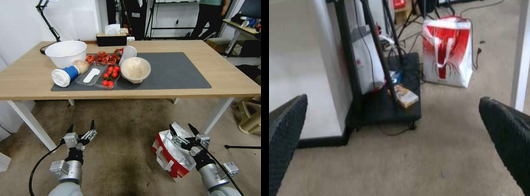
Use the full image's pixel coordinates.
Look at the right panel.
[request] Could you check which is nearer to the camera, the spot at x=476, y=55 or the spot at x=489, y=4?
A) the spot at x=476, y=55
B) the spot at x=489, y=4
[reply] A
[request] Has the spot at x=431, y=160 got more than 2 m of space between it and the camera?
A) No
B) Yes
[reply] A
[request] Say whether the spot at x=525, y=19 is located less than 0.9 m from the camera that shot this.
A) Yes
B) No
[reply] A
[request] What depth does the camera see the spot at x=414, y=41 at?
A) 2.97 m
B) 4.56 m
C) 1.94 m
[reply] C
